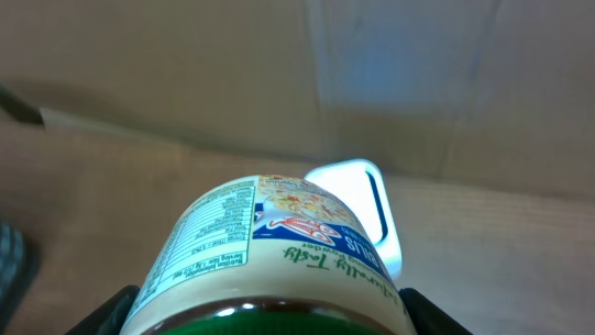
> Do you think the surface at (106, 310) or the surface at (136, 24) is closer to the camera?
surface at (106, 310)
> Identify whichever of the surface at (25, 142) and the surface at (485, 232) lies farther from the camera.
surface at (25, 142)
> depth from camera for the surface at (164, 6)
Answer in inches.
14.3
> depth check: the surface at (52, 253) vs the surface at (466, 294), which is farther
surface at (52, 253)
